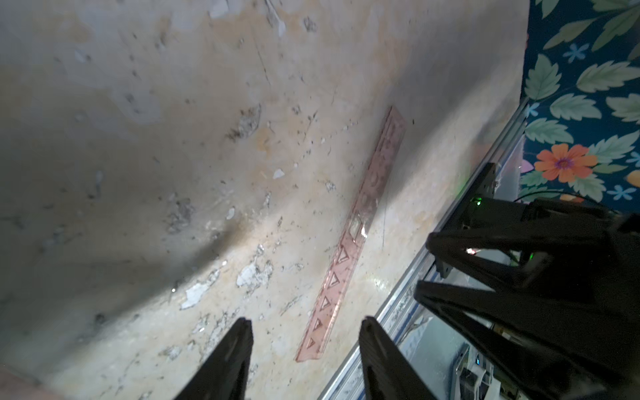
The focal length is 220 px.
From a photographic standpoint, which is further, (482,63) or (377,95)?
(482,63)

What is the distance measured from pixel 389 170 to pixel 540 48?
0.492 m

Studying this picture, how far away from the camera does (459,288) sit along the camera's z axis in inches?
4.73

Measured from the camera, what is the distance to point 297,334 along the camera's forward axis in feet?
0.558

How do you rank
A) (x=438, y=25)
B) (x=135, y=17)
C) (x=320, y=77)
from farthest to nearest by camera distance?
(x=438, y=25) > (x=320, y=77) > (x=135, y=17)

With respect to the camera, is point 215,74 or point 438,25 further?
point 438,25

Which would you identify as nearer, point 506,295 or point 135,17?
point 135,17

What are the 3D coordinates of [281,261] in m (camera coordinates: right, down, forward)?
(-0.019, 0.037, 0.148)

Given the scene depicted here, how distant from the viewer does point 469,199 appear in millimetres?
349

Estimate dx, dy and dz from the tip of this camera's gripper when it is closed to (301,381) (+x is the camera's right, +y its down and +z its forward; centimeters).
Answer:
(-0.6, 8.8, 8.8)

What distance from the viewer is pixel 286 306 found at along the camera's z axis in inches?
6.21

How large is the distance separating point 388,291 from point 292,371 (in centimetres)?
13.0

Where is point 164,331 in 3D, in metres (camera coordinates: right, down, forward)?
(-0.072, 0.060, 0.111)

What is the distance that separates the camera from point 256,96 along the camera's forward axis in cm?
11.8

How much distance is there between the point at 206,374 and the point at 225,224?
0.225 ft

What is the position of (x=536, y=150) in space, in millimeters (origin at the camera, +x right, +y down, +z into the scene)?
(533, -112, 522)

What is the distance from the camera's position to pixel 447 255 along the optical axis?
0.153 meters

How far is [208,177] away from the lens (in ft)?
0.363

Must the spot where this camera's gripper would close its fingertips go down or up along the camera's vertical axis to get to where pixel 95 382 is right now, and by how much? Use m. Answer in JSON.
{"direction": "down", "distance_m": 0.024}

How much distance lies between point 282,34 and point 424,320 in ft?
1.250

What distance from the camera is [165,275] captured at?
0.107m

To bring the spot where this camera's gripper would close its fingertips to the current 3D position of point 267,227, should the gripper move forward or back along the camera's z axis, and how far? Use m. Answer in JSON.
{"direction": "forward", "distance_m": 0.042}

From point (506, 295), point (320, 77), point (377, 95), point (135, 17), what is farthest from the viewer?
point (377, 95)

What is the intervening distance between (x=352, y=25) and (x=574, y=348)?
0.626ft

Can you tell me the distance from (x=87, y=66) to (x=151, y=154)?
0.033 metres

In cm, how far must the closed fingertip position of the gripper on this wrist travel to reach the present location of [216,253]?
6.1

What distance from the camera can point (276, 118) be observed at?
0.127 metres
